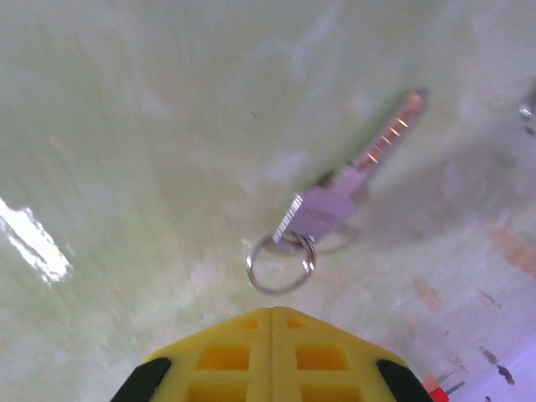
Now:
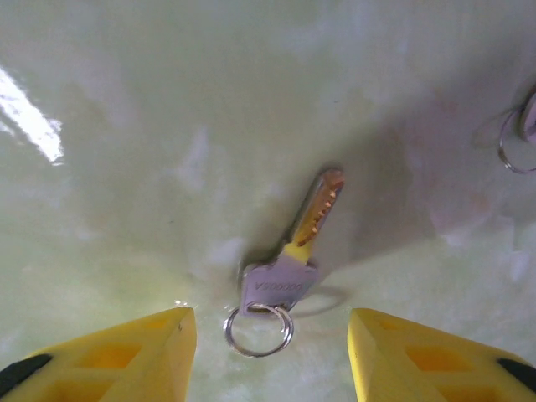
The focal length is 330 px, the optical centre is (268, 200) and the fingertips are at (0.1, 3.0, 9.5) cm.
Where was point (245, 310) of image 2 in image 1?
[279, 239]
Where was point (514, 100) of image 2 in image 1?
out of view
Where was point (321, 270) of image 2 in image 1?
[353, 205]
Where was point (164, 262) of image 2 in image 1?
[222, 166]
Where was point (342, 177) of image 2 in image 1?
[418, 105]
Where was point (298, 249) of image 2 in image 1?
[355, 177]
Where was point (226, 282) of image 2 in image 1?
[270, 204]
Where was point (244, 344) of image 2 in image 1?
[259, 280]
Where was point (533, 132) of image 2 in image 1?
out of view
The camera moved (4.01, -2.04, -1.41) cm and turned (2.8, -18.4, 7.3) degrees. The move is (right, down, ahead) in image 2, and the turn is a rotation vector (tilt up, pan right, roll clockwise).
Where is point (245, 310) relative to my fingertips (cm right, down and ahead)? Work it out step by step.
In image 1: (279, 239)
Lens distortion: small
Corrected for the turn = (279, 239) rotated by (-2.8, 18.4, -7.3) degrees = (397, 250)
Shift in x = 397 - 245 = 152 px
Pixels from centre = 397 - 268 = 129 px
Depth = (focal length · move right - pixels from centre · move ahead) / shift = (330 · 4.01 - 129 · (-1.41)) / 152 = (1323.3 - (-181.89)) / 152 = 1505.19 / 152 = 9.9 cm
Right of the camera = (x - centre x) · depth / focal length = (245 - 268) · 9.9 / 330 = -0.7 cm
Down from the camera = (y - centre y) · depth / focal length = (310 - 200) · 9.9 / 330 = 3.3 cm
Offset = (right, down, depth) - fingertips = (-0.7, 3.3, 9.9) - (0.1, 3.0, 9.5) = (-0.8, 0.3, 0.4) cm
Between the fingers? yes
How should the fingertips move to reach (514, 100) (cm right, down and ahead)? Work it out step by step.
In image 1: out of view, so can't triangulate
Depth by eye ≈ 8.2 cm
Right of the camera = (x - centre x) · depth / focal length = (514 - 268) · 8.2 / 330 = 6.1 cm
Down from the camera = (y - centre y) · depth / focal length = (100 - 200) · 8.2 / 330 = -2.5 cm
Offset = (right, down, depth) - fingertips = (6.1, -2.5, 8.2) - (0.1, 3.0, 9.5) = (6.0, -5.5, -1.3) cm
Between the fingers? no
